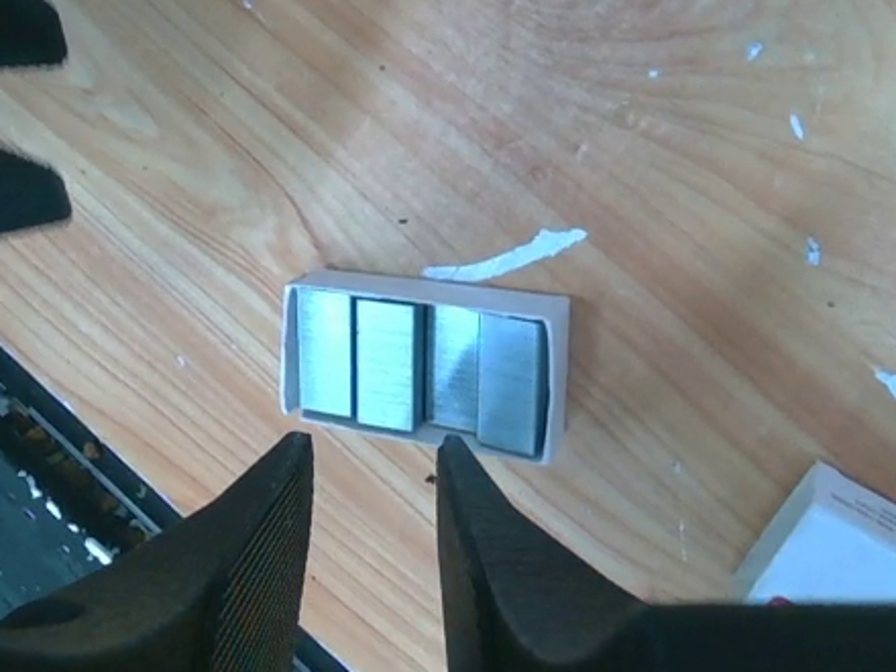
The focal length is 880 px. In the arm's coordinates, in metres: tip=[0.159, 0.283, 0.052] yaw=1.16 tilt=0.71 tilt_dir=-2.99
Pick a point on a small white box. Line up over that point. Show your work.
Small white box: pixel (844, 550)
Where the gripper would land: (435, 401)
Offset right in the picture ~ 0.075 m
Offset up in the picture ~ -0.013 m
Picture right, in the arm's axes = (cos(yaw), sin(yaw)) = (cos(1.16), sin(1.16)) = (0.399, 0.917)
Picture up, in the arm's axes = (-sin(yaw), cos(yaw)) = (-0.917, 0.399)
Move = offset right * picture right + offset up * picture up = 0.075 * (0.399, 0.917) + (-0.013) * (-0.917, 0.399) = (0.042, 0.064) m
New position = tip + move = (0.159, 0.283) + (0.042, 0.064) = (0.201, 0.347) m
Length of the move = sqrt(0.042**2 + 0.064**2) = 0.077 m
Lined up before moving (within 0.02 m)? 0.077 >= 0.02, so no
